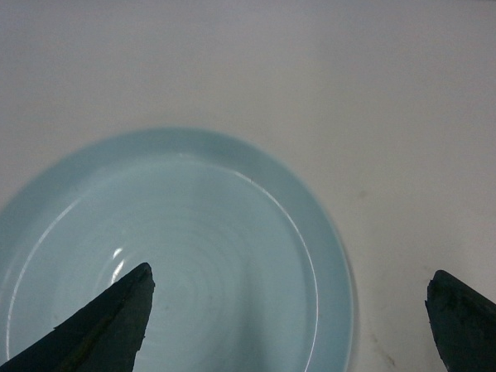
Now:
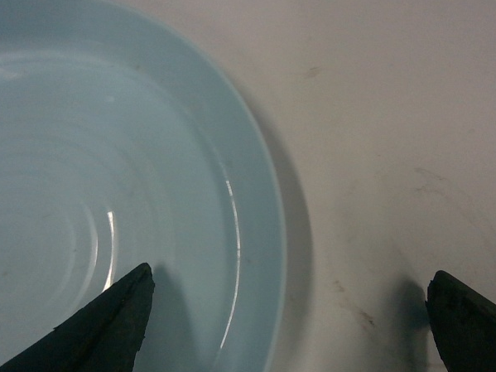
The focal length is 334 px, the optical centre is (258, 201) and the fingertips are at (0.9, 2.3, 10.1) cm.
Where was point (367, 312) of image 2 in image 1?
[391, 356]
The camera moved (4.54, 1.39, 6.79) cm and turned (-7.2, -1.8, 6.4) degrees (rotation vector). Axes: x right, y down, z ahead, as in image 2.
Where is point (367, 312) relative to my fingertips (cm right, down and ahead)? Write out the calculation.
In image 1: (391, 356)
Lens distortion: small
Without the rotation = (391, 356) rotated by (7.2, 1.8, -6.4) degrees = (411, 294)
Disparity in x = 411 - 367 = 44 px
Pixels from centre = 411 - 258 = 153 px
Depth = (focal length * move right - pixels from centre * move ahead) / disparity = (334 * 4.54 - 153 * 6.79) / 44 = (1516.36 - 1038.87) / 44 = 477.49 / 44 = 10.9 cm
Right of the camera = (x - centre x) * depth / focal length = (367 - 258) * 10.9 / 334 = 3.6 cm
Down from the camera = (y - centre y) * depth / focal length = (312 - 201) * 10.9 / 334 = 3.6 cm
From the fingertips = (right, down, depth) - fingertips = (3.6, 3.6, 10.9) - (0.9, 2.3, 10.1) = (2.7, 1.3, 0.8) cm
Is that point where the fingertips would close? maybe
